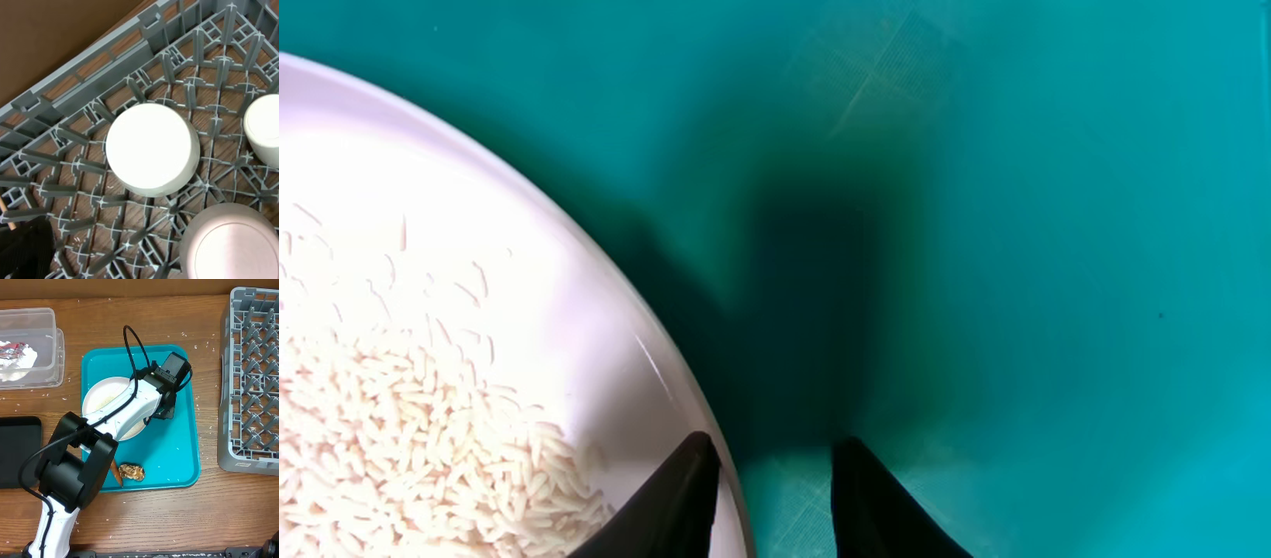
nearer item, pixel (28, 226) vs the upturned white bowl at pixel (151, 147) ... pixel (28, 226)
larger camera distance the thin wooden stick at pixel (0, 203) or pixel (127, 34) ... the thin wooden stick at pixel (0, 203)
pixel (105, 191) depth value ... 38cm
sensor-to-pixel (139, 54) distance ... 37cm
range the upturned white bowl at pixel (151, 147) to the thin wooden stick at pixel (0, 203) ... 26cm
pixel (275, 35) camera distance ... 34cm
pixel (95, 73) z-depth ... 36cm
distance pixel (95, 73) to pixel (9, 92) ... 16cm
